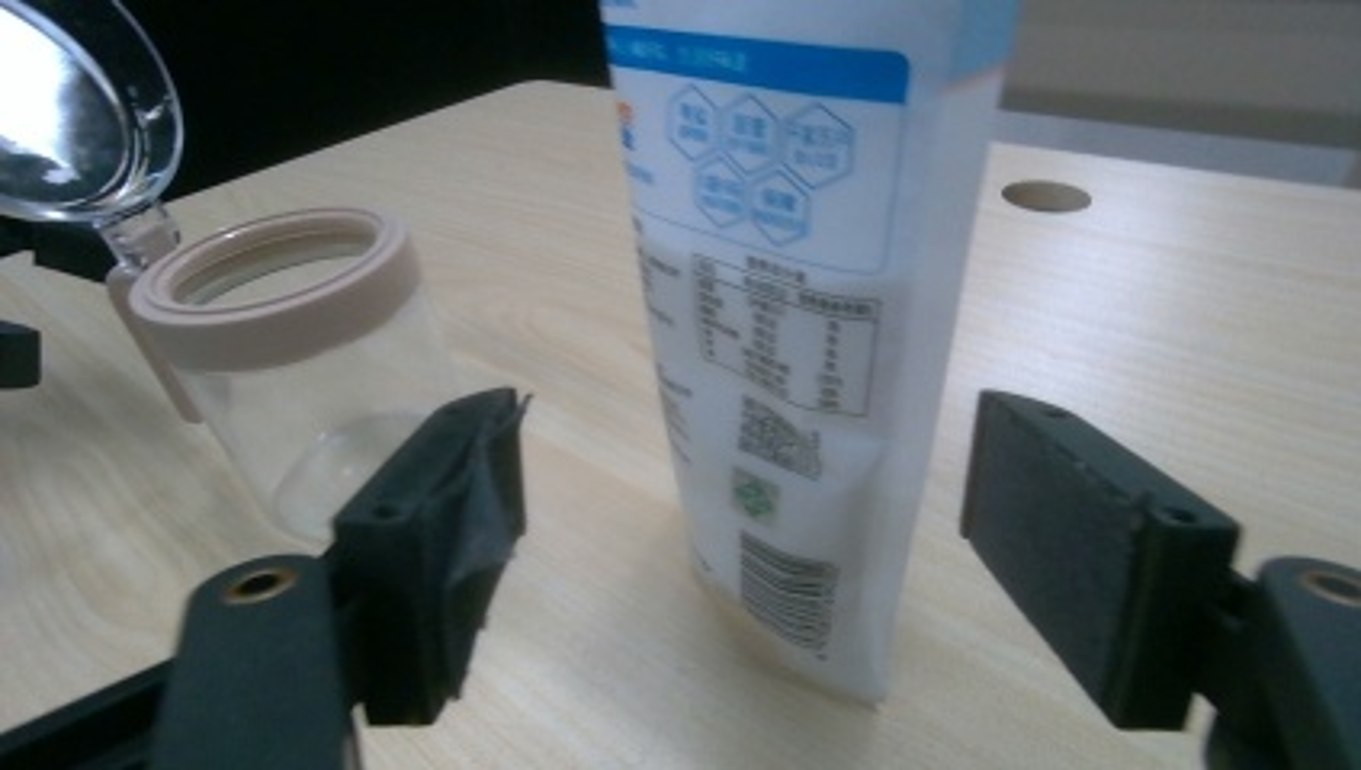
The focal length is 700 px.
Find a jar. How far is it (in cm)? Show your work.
Position in the image: (303, 370)
Opposite edges: (201, 420), (418, 281)
Apparent size = √((418 − 201)² + (420 − 281)²) = 258 px
Actual size ≈ 7.7 cm
Distance = focal length × actual size ÷ apparent size = 700 × 7.7 ÷ 258 = 20.9 cm
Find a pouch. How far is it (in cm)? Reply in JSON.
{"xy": [788, 322], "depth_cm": 13.3}
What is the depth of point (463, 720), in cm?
18.6
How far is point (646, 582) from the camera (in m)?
0.217
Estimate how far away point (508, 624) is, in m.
0.209
